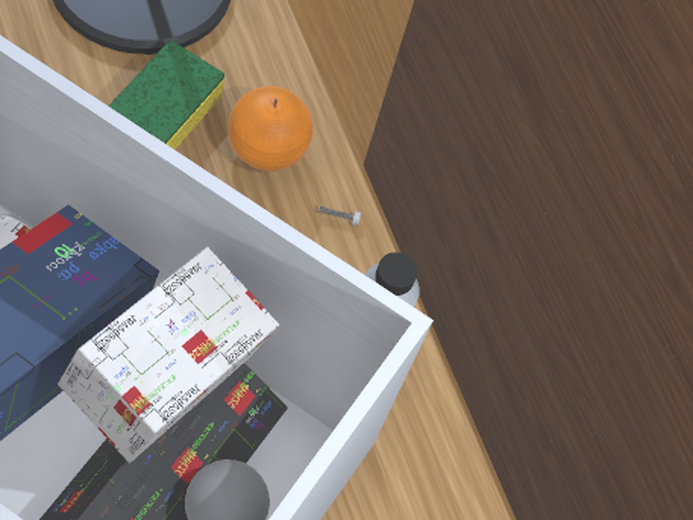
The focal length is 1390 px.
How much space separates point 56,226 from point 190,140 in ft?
0.719

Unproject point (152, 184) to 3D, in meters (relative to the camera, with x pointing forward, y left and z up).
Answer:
(0.936, 0.131, 0.051)

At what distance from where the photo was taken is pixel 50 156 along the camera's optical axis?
3.264 feet

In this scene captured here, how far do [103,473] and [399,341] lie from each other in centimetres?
23.0

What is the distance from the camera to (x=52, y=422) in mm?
1031

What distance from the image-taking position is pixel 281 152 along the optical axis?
1.125m

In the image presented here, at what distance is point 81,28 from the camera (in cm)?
119.3

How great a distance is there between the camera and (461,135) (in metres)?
1.617

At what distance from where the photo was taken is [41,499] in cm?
100.2

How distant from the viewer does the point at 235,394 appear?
0.977 metres

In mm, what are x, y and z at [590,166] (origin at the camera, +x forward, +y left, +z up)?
(1343, -236, 91)

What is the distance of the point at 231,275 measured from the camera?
92.0 cm

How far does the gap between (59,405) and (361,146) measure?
39.87 inches

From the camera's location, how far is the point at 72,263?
37.79 inches

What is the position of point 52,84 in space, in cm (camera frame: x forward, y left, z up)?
(91.4, 19.4, 11.6)
